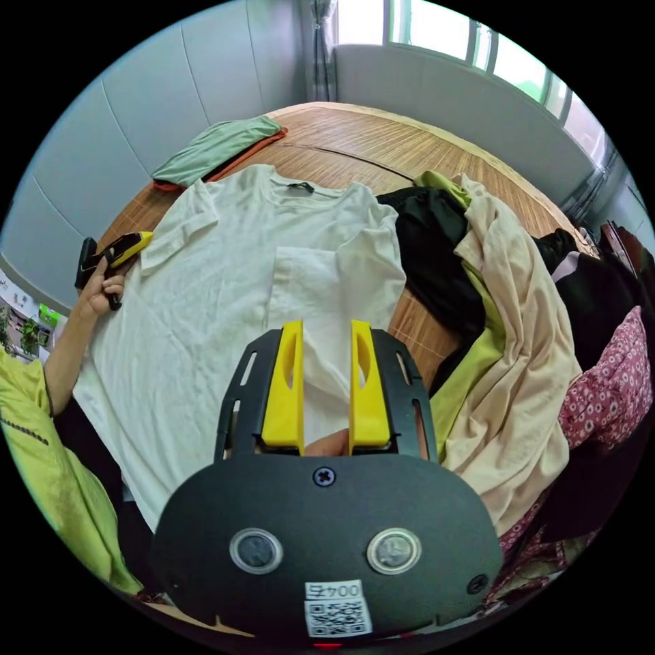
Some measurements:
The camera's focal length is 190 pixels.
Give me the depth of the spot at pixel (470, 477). 0.124 m
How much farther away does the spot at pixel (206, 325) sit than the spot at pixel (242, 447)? 0.171 m
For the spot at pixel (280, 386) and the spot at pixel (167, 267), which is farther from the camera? the spot at pixel (167, 267)
